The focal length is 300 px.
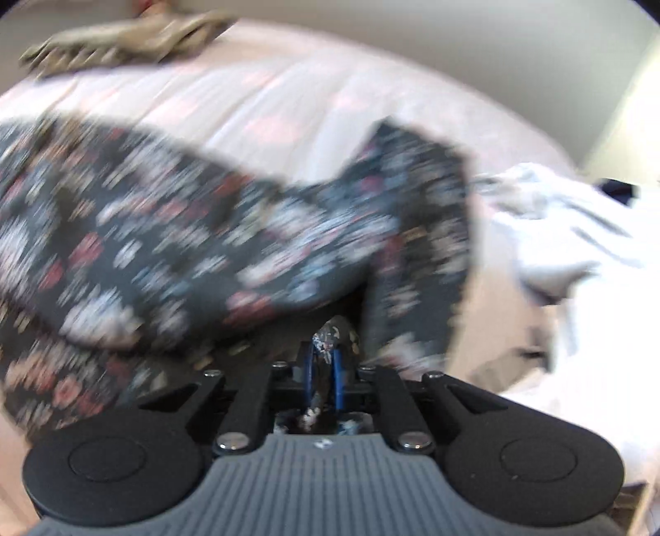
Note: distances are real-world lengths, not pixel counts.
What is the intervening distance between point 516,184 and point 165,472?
1.502ft

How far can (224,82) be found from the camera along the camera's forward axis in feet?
1.348

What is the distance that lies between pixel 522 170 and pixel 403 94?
31.6 centimetres

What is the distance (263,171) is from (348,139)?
13.7 cm

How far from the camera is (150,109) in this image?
1.083 feet

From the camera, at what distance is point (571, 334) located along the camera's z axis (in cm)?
21.4

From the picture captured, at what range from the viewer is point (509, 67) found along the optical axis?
878 millimetres

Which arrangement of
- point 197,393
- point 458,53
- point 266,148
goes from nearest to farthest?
1. point 197,393
2. point 266,148
3. point 458,53

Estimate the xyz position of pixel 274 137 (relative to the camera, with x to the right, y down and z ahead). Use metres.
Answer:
(-0.060, -0.163, 0.337)

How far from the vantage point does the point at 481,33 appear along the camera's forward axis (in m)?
0.812

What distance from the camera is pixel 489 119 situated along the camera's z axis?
2.110 ft

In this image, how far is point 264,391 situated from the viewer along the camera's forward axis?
3.01 inches

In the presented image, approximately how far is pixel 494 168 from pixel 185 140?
476 mm

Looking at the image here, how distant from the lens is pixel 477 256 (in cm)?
29.6

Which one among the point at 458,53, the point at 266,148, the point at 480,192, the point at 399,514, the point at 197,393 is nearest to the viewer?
the point at 399,514

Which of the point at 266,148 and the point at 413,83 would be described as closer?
the point at 266,148

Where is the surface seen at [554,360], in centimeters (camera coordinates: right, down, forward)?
(21.5, 8.0, 21.8)

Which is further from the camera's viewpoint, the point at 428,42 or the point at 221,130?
the point at 428,42

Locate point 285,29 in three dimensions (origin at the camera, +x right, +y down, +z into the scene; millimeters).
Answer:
(-128, -807, 765)

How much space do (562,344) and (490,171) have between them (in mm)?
326

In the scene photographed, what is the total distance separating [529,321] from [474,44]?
3.962 feet

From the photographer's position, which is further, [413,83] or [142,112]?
[413,83]

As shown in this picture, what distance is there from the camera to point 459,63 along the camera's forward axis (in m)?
0.952
